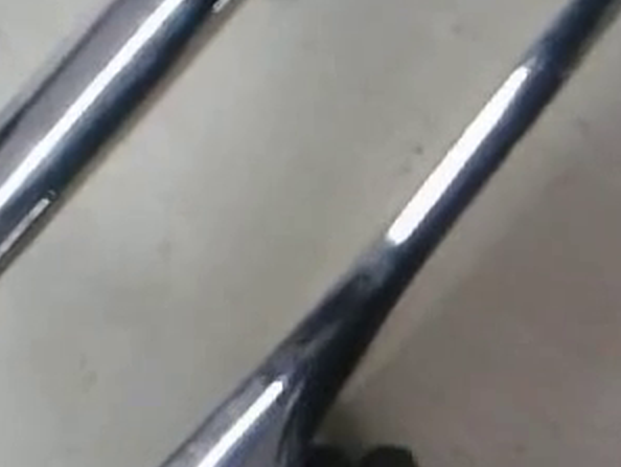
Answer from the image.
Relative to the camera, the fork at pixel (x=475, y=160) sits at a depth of 111 millimeters.
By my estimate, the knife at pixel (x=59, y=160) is 116 millimeters from the camera.
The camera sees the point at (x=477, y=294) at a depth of 116 millimeters.
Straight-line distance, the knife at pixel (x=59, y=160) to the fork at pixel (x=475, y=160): 46 millimeters.
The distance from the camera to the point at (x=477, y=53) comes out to 110 millimeters.
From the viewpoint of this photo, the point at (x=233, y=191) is 116 millimeters away.
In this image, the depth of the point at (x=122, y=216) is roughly 119 millimeters.
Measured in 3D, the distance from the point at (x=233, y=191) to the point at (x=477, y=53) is 31 millimeters.
